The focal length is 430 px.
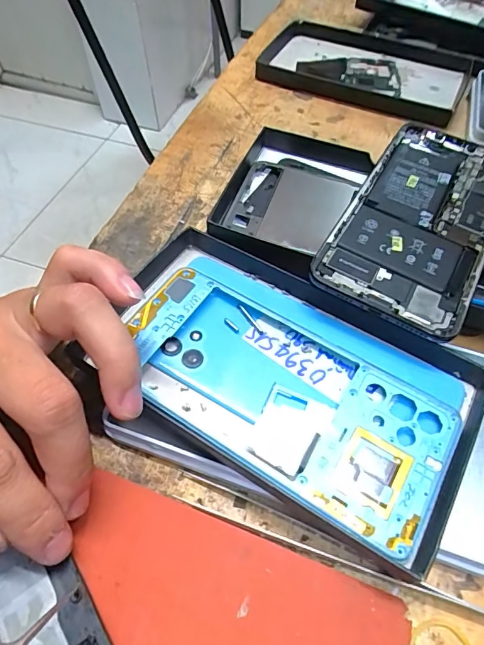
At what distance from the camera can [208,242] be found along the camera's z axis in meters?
0.243

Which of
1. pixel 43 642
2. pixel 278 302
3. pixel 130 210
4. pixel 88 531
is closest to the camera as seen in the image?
pixel 43 642

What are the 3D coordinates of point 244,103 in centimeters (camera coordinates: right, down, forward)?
(0.2, -18.3, 36.0)

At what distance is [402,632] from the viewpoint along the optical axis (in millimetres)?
161

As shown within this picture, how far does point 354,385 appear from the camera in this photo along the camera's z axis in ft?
0.650

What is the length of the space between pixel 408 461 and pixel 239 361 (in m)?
0.086

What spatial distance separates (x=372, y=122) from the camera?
1.124 feet

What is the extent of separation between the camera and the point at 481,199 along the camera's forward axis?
0.241m

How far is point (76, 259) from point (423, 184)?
7.56 inches

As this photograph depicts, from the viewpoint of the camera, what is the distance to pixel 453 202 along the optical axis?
24.0 cm

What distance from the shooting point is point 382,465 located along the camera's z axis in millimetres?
177

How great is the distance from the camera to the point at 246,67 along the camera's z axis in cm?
38.9

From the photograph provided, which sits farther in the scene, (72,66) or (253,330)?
(72,66)

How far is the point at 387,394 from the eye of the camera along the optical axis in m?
0.196

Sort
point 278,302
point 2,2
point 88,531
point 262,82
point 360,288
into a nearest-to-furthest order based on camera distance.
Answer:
1. point 88,531
2. point 360,288
3. point 278,302
4. point 262,82
5. point 2,2

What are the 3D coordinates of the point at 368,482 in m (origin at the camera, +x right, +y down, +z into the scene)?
(0.051, 0.064, 0.173)

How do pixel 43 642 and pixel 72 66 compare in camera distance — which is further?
pixel 72 66

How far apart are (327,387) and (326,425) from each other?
21 mm

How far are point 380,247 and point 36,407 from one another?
0.565 ft

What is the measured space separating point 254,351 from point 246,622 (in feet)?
0.367

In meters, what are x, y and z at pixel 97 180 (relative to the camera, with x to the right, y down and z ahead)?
(-0.454, -0.448, 1.362)

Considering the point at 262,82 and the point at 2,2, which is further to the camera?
the point at 2,2

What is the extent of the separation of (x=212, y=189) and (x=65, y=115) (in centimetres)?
149.9
